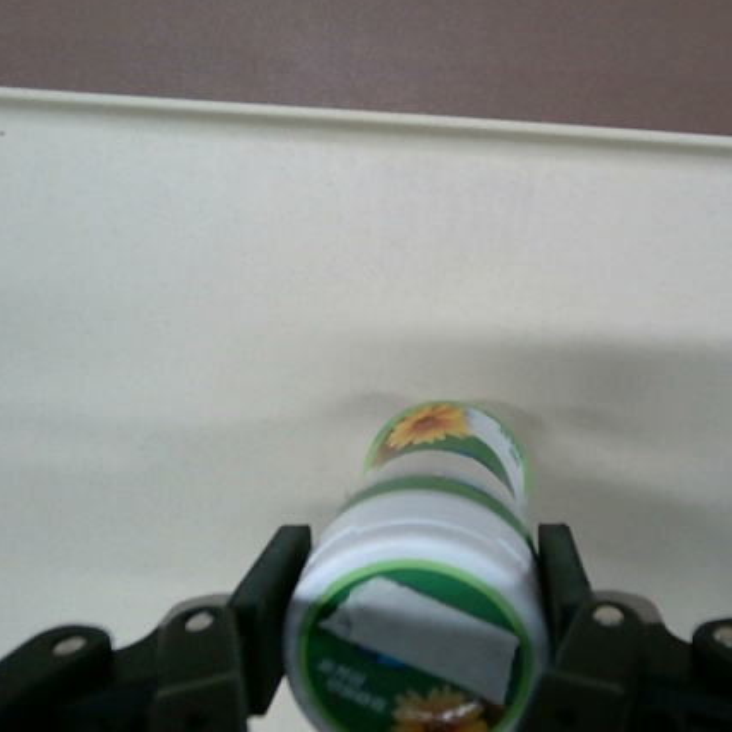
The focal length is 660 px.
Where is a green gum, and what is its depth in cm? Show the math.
Location: (422, 595)
Edge pixels: (304, 567), (535, 567)
Size in the image = 535 − 304 = 231 px
Real size ≈ 4.5 cm
Depth = focal length × real size / size in the image = 660 × 4.5 / 231 = 12.9 cm
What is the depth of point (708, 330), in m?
0.227
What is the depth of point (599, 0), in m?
0.216
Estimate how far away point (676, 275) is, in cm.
22.5
